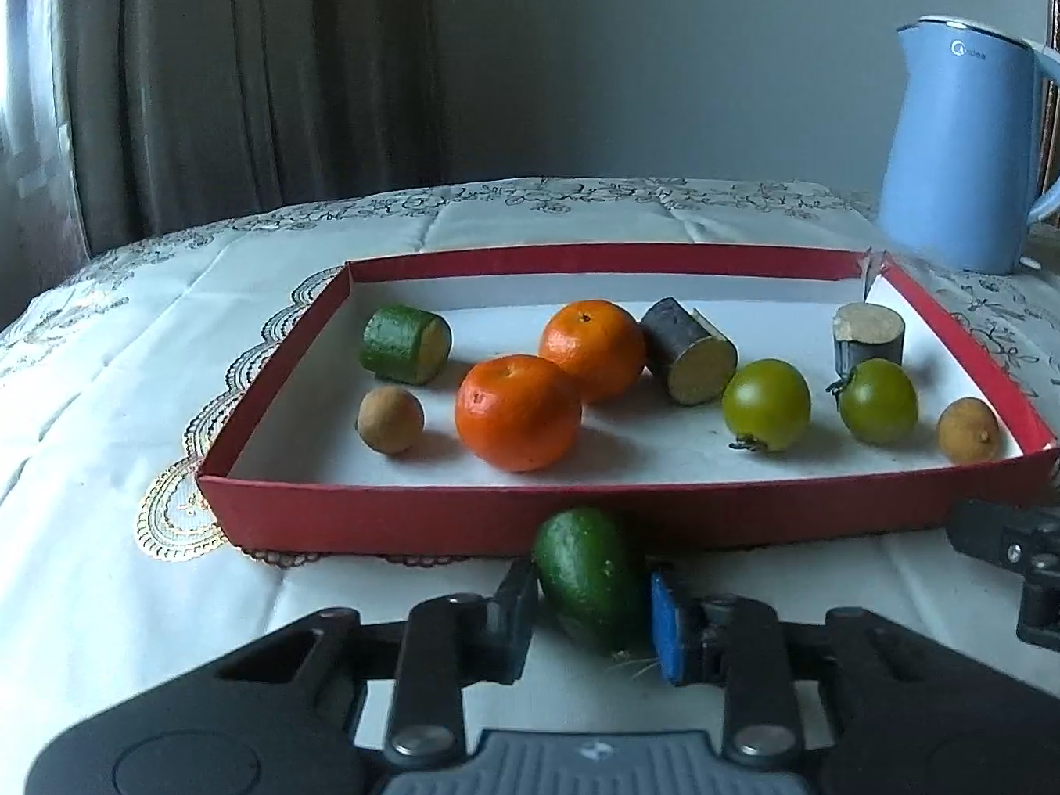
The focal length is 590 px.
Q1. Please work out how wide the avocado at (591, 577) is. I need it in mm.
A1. To grasp the avocado at (591, 577), the gripper must open about 27 millimeters.

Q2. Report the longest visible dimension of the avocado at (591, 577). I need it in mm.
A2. The span of the avocado at (591, 577) along its longest direction is 40 millimeters.

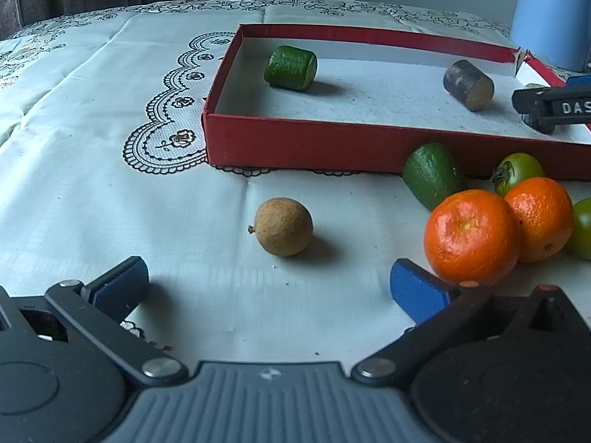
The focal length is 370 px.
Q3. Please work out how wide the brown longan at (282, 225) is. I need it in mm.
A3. To grasp the brown longan at (282, 225), the gripper must open about 25 millimeters.

